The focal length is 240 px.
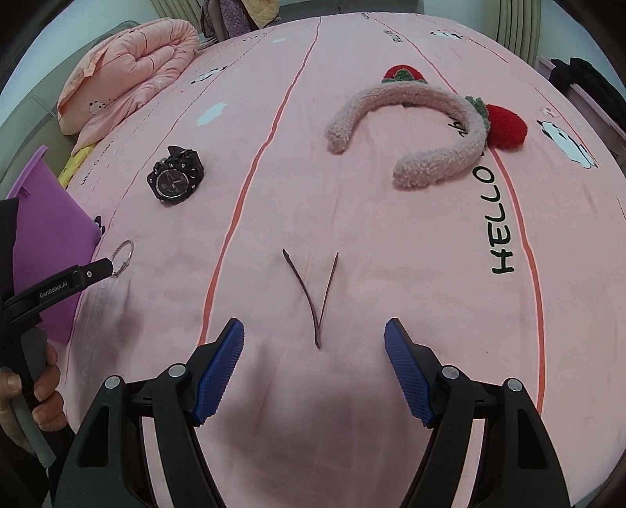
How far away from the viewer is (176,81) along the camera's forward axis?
63.1 cm

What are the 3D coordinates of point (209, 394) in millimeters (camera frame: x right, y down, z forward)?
(-37, 45, 71)

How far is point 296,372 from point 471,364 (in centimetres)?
10.9

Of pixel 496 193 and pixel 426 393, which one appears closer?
pixel 426 393

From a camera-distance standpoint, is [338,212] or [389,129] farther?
[389,129]

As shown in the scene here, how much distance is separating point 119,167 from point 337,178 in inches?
19.62

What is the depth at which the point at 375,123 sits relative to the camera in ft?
0.700

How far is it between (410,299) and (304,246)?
0.082m

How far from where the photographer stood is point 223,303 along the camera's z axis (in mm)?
166

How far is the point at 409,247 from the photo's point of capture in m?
0.156

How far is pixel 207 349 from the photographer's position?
9.0cm

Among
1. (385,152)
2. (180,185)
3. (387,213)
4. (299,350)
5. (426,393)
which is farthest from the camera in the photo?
(180,185)

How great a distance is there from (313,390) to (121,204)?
0.376 m

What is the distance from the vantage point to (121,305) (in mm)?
191

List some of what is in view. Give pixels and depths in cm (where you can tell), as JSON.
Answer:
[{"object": "folded pink quilt", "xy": [128, 74]}, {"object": "bed sheet", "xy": [351, 226], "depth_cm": 17.1}, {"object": "fuzzy pink headband", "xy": [434, 164], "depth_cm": 15.4}, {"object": "dark V-shaped hairpin", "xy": [317, 330], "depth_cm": 14.6}]

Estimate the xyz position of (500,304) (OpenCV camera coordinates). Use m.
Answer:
(0.126, 0.026, 0.125)

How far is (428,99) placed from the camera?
204mm

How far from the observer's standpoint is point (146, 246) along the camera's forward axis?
0.216 metres
